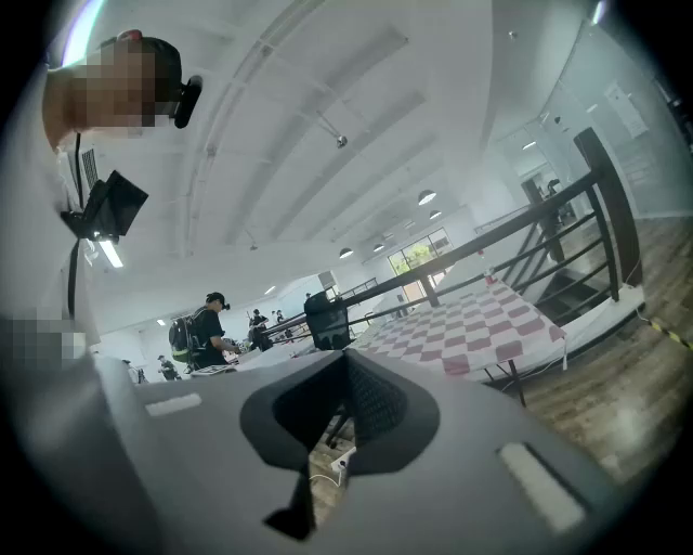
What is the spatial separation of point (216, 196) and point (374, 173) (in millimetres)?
3996

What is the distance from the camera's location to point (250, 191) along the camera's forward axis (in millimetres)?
3118

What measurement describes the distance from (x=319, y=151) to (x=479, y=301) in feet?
12.473

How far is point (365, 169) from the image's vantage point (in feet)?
13.025

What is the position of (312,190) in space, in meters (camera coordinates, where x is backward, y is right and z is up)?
(-4.042, -0.918, 2.210)

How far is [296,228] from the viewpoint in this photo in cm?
514.3

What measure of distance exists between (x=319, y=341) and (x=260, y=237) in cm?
440.4

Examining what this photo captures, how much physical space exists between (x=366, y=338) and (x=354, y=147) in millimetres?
3903

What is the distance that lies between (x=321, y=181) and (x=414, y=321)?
407.0 cm

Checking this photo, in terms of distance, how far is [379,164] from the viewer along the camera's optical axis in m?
3.948

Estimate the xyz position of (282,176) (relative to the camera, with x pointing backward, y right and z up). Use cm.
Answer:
(-315.3, -141.9, 212.9)

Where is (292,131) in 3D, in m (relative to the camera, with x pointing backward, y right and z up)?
(-2.276, -0.949, 2.488)

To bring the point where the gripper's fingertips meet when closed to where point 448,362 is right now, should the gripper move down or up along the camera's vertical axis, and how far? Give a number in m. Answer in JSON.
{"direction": "down", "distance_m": 0.266}

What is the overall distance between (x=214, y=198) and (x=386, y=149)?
4.080 meters

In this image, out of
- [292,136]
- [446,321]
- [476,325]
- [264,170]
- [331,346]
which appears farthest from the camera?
[264,170]

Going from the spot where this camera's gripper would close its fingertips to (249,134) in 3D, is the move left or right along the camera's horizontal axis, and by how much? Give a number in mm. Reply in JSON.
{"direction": "left", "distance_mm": 1573}

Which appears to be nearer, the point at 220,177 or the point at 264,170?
the point at 220,177

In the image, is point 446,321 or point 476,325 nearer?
point 476,325

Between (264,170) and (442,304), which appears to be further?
(264,170)

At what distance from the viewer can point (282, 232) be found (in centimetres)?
486.0

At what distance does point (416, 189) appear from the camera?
5281 mm

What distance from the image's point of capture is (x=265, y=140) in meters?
2.222

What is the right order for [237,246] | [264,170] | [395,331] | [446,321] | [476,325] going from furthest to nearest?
1. [237,246]
2. [264,170]
3. [395,331]
4. [446,321]
5. [476,325]

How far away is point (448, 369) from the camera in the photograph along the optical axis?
1.601 ft

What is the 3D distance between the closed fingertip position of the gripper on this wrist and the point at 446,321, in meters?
0.866

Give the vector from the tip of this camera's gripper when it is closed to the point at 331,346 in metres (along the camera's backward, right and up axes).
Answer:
(-1.378, -0.137, -0.641)

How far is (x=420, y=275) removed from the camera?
1166 mm
